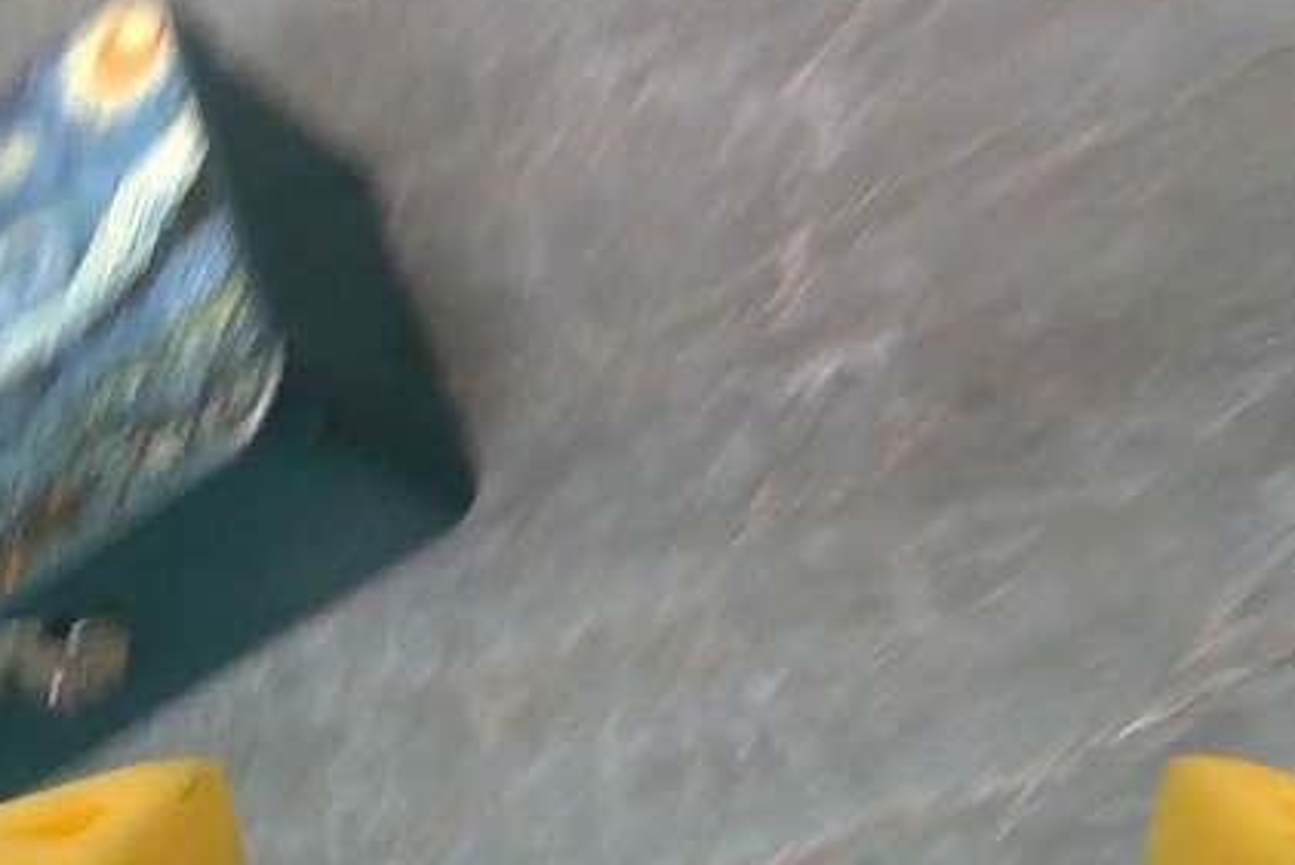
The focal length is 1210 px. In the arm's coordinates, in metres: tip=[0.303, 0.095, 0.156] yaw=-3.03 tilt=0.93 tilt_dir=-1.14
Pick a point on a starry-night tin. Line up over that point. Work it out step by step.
Starry-night tin: at (93, 404)
Where the gripper would land: (1009, 853)
Error right in the image ≈ -0.155 m
Error up in the image ≈ 0.082 m
Image right, in the arm's axes = (cos(yaw), sin(yaw)) = (cos(-3.03), sin(-3.03)) = (-0.994, -0.111)
Image up, in the arm's axes = (-sin(yaw), cos(yaw)) = (0.111, -0.994)
Move = error right × image right + error up × image up = -0.155 × (-0.994, -0.111) + 0.082 × (0.111, -0.994) = (0.163, -0.064) m
Target = tip + move = (0.303, 0.095) + (0.163, -0.064) = (0.466, 0.031) m
Length of the move = √(0.163² + (-0.064)²) = 0.175 m
Lined up before the move (within 0.02 m)? 0.175 ≥ 0.02, so no
